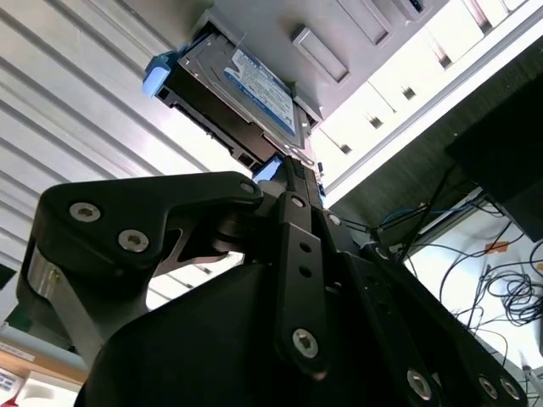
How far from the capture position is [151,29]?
29.0cm

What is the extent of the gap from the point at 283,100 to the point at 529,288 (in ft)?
5.56

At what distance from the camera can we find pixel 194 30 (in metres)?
0.25

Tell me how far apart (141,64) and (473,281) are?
1.56 meters

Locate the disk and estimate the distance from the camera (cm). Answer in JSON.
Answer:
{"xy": [255, 85], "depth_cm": 22.7}

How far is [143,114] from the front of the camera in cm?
33.1

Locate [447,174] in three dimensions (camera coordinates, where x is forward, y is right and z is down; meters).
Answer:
(1.263, 0.670, -0.103)

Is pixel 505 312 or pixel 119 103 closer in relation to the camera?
pixel 119 103

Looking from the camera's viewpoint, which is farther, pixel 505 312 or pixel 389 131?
pixel 505 312

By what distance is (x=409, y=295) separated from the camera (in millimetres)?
97

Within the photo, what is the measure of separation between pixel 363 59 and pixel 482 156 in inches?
39.73

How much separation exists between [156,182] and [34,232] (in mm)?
31

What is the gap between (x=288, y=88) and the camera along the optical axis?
0.30 meters

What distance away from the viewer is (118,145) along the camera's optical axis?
0.35 meters

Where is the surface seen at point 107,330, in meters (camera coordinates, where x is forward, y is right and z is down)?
(0.066, -0.032, 0.026)

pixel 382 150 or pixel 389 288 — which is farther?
pixel 382 150

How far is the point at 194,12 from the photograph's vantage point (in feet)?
0.92

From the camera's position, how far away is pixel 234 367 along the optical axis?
6.1 centimetres
